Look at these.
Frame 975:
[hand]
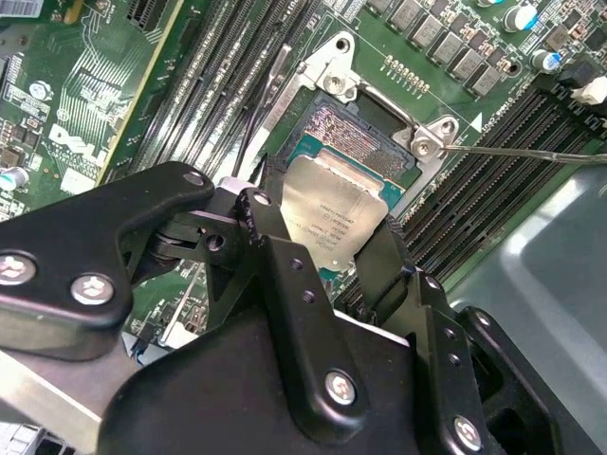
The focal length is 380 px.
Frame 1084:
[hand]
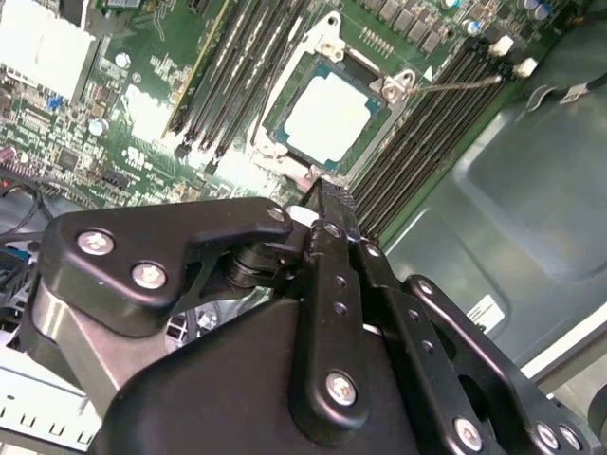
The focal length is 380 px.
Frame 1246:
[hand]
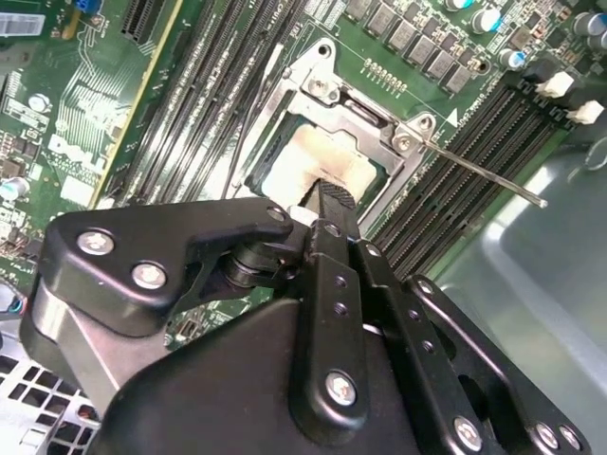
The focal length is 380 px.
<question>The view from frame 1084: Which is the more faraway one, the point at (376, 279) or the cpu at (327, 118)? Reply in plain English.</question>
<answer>The cpu at (327, 118), I'd say.</answer>
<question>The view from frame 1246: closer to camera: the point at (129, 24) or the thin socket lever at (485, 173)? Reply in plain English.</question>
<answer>That's the point at (129, 24).</answer>
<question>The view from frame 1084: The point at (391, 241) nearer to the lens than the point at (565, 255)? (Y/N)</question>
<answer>N.</answer>
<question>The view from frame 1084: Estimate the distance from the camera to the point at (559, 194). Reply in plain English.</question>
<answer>174 millimetres from the camera.</answer>
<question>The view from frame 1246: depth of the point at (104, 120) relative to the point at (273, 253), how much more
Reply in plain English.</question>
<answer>54 millimetres, approximately.</answer>
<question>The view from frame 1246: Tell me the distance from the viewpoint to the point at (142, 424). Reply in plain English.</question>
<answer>Maybe 52 millimetres.</answer>
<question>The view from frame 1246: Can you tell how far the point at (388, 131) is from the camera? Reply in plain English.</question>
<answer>It's roughly 170 millimetres from the lens.</answer>
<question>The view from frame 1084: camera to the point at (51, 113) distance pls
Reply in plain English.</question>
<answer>Its depth is about 234 millimetres.</answer>
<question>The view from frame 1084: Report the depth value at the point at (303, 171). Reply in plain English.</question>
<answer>Somewhere near 250 millimetres.</answer>
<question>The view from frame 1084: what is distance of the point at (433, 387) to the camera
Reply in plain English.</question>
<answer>I'd say 75 millimetres.</answer>
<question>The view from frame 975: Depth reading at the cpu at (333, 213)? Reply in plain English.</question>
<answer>Somewhere near 148 millimetres.</answer>
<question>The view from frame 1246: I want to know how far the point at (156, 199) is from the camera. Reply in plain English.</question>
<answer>It's roughly 183 millimetres from the lens.</answer>
